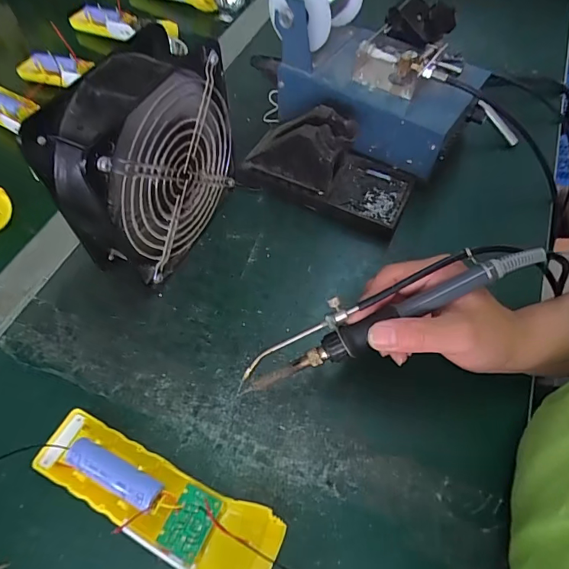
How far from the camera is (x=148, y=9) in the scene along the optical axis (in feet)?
2.425

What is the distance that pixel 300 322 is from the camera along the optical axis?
1.145 feet

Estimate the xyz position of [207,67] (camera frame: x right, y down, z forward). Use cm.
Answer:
(-5.8, -16.3, 31.6)

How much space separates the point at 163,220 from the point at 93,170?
84 mm

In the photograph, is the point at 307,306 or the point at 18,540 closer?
the point at 18,540

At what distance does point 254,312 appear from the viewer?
353 mm

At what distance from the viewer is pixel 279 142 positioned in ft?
1.268

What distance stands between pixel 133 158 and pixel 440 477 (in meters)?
0.295

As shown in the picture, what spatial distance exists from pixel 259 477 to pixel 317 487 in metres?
0.040

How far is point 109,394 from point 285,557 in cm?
16.8

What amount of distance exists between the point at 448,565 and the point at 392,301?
0.544ft

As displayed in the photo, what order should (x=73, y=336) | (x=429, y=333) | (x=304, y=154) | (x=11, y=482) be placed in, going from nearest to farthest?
(x=429, y=333) → (x=11, y=482) → (x=73, y=336) → (x=304, y=154)

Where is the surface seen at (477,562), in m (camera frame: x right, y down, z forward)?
(0.119, 0.172, 0.260)

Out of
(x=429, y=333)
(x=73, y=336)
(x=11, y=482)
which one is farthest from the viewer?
(x=73, y=336)

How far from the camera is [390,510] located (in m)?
0.275

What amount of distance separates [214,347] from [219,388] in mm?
34

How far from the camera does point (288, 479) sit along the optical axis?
28.4 cm

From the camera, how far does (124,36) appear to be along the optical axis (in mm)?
601

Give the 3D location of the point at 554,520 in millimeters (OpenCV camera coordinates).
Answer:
(135, 118, 210)

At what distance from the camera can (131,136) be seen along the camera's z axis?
26.5 centimetres

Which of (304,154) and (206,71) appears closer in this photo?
(206,71)

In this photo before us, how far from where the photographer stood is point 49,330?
346 millimetres

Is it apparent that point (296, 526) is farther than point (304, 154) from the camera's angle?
No
